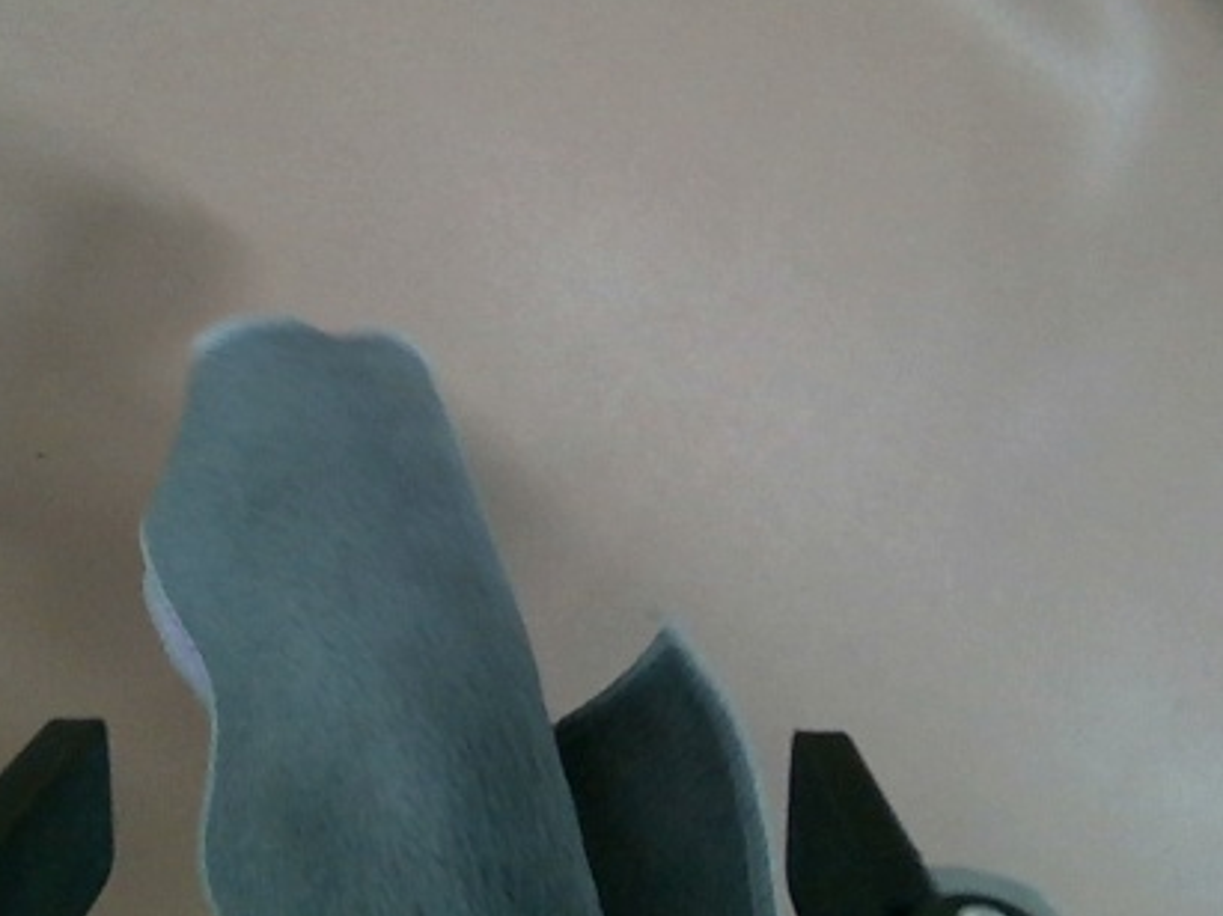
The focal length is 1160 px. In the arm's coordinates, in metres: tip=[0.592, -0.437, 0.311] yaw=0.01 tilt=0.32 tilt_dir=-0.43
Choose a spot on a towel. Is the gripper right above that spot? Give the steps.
Towel: at (504, 881)
Where the gripper would land: (441, 768)
Offset right in the picture ≈ 0.005 m
Offset up in the picture ≈ -0.010 m
Picture right, in the arm's axes = (cos(yaw), sin(yaw)) = (cos(0.01), sin(0.01)) = (1.000, 0.010)
Picture up, in the arm's axes = (-sin(yaw), cos(yaw)) = (-0.010, 1.000)
Move = offset right × picture right + offset up × picture up = 0.005 × (1.000, 0.010) + (-0.010) × (-0.010, 1.000) = (0.005, -0.010) m
Target = tip + move = (0.592, -0.437) + (0.005, -0.010) = (0.597, -0.447) m
Length of the move = √(0.005² + (-0.010)²) = 0.011 m
Lined up (within 0.02 m)? 0.011 < 0.02, so yes
